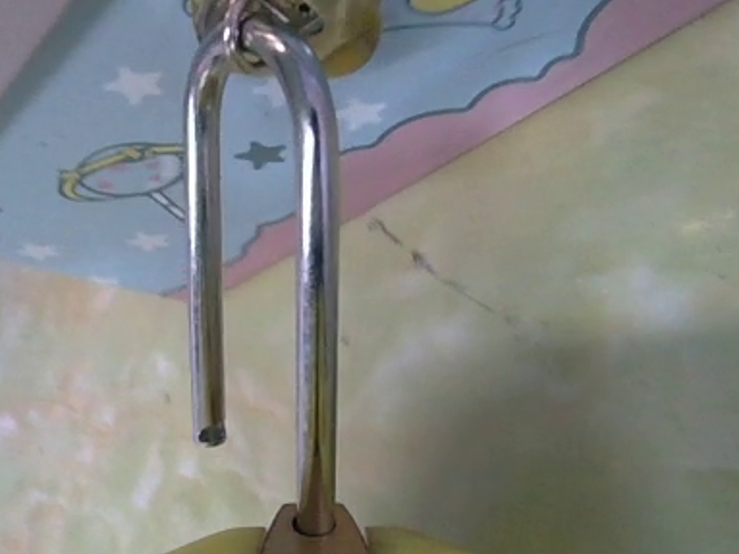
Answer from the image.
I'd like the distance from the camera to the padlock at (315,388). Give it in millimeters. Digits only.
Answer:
78
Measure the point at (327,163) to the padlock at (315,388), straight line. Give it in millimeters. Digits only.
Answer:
23
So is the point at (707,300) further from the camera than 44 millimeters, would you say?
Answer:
Yes.
